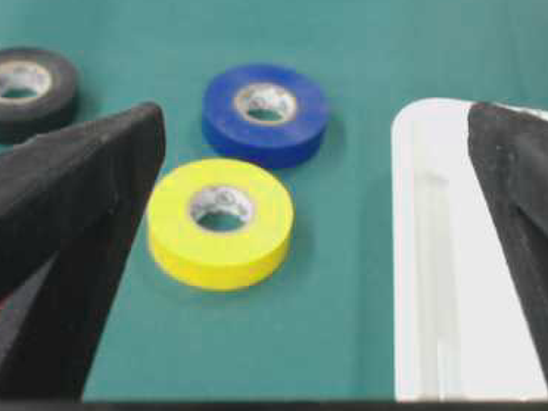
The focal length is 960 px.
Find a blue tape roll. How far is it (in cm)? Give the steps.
Location: (265, 114)
Endpoints: (205, 99), (323, 130)
Apparent span = √((323 − 205)² + (130 − 99)²) = 122 px
True span ≈ 6.9 cm
Depth = focal length × true span / apparent span = 960 × 6.9 / 122 = 54.3 cm
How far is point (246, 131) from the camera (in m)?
0.53
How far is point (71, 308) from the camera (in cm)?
12.3
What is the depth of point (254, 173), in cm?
50.2
